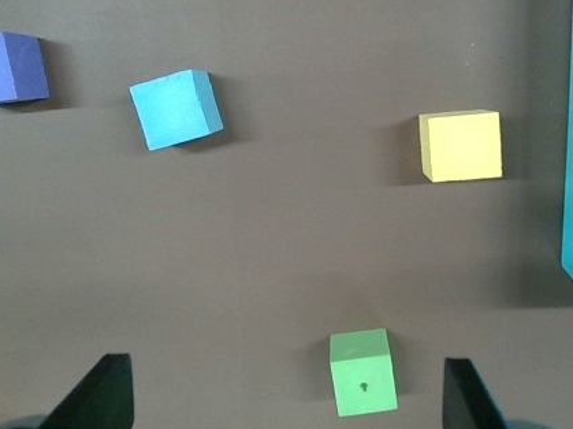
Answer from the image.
**Question:** Which direction, left or right, aligns the end effector with the blue block seen at column 177, row 107?
**Answer:** From the hand's current position, the blue block seen at column 177, row 107 is to the left.

**Question:** Distance from the jaw tips to the blue block seen at column 177, row 107 along the approach axis in centimetres?
**Answer:** Along where the gripper points, the separation between its tips and the blue block seen at column 177, row 107 is 33.0 cm.

**Question:** From the wrist camera's point of view, how high or low is the blue block seen at column 177, row 107 relative to the gripper's aim in centimetres?
**Answer:** In end-effector coordinates, the vertical delta from the gripper's pointing axis to the blue block seen at column 177, row 107 is 8.6 cm up.

